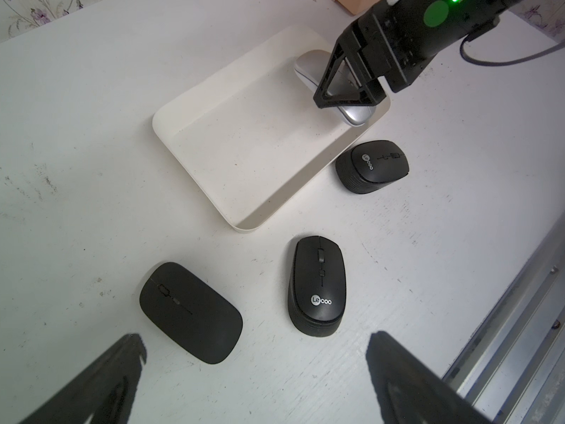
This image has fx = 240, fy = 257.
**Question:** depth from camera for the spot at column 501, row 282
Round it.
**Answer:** Estimated at 13 inches.

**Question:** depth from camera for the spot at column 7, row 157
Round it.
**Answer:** Estimated at 11 inches.

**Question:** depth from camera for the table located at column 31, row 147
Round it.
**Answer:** Estimated at 11 inches.

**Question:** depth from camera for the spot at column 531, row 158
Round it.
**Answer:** Estimated at 15 inches.

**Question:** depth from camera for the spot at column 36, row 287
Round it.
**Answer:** Estimated at 9 inches.

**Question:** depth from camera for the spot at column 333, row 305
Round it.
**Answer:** Estimated at 10 inches.

